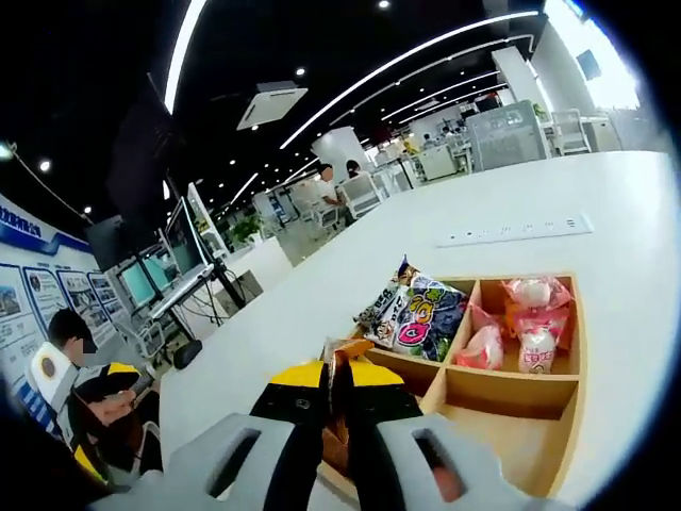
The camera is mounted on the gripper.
[request] What is the depth value of point (x=301, y=122)? Round it. Write numbers in words.
[reply] Four hundred twenty-two centimetres.
[request] In this image, is point (x=453, y=142) over 200 centimetres away from the camera?
[reply] Yep.
[request] I'd like the distance from the camera to point (x=326, y=329). Round it. Write numbers in words.
[reply] Thirty-two centimetres.
[request] How far is point (x=453, y=142) from point (x=343, y=211)? Round it. Write numbers in words.
[reply] Three hundred thirty-five centimetres.
